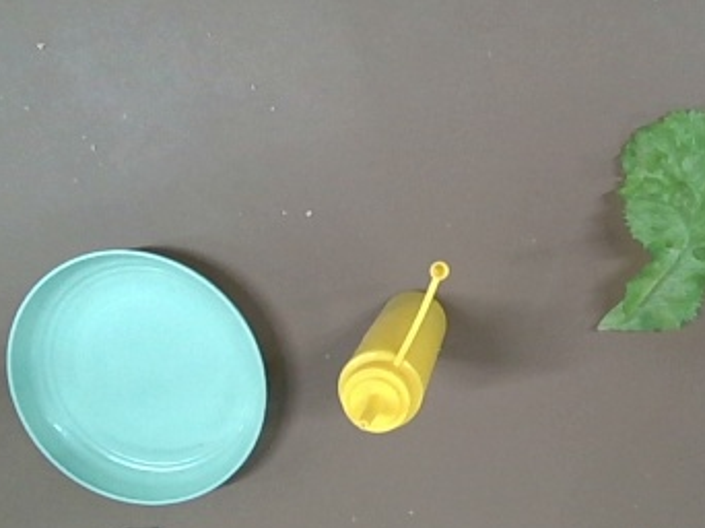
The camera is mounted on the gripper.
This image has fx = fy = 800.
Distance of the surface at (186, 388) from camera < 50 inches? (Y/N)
Y
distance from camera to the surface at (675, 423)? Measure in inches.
21.8 inches
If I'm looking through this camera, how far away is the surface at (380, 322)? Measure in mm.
514 millimetres
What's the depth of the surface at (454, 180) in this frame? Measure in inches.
21.7 inches
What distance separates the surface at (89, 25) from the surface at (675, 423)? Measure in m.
0.504 metres
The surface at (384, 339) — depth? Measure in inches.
18.4 inches
